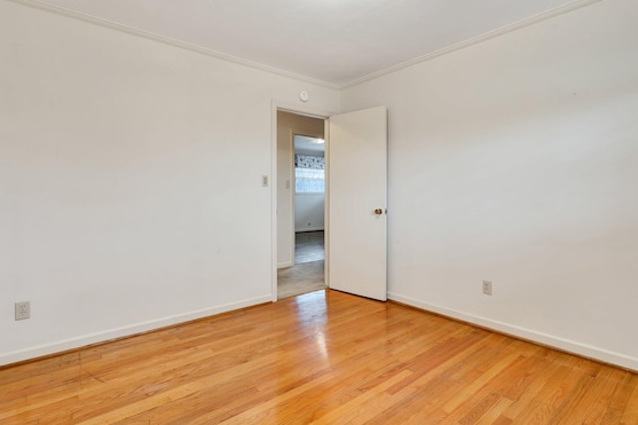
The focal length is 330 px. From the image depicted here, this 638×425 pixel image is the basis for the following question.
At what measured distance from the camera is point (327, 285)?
409cm

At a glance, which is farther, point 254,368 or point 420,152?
point 420,152

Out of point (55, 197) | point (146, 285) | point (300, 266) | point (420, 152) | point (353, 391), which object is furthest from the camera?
point (300, 266)

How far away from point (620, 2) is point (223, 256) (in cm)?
349

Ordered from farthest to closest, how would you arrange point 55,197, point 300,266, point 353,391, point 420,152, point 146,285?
point 300,266
point 420,152
point 146,285
point 55,197
point 353,391

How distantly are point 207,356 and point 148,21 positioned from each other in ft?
8.21

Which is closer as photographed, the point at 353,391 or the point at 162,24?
the point at 353,391

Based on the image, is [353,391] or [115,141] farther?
[115,141]

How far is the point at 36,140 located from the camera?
221 cm

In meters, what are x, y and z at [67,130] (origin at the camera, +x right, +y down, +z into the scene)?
(-1.78, -0.59, 2.31)

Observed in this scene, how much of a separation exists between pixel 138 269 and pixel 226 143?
1327mm

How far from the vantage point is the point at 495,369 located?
2.18 metres

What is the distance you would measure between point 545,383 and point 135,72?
140 inches

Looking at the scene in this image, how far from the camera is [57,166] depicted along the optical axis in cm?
229

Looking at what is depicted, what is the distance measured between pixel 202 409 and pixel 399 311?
2062mm

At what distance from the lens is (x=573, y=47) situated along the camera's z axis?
2305mm

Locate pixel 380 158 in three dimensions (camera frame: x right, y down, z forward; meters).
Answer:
(0.65, -0.57, 3.49)

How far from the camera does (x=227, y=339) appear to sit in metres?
2.61

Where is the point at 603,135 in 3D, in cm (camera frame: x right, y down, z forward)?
(188, -51, 221)

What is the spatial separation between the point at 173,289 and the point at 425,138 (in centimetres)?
268

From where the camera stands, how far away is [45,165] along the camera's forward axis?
2.25m

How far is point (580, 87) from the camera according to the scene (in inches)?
89.9

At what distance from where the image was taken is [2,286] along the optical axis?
2.14m
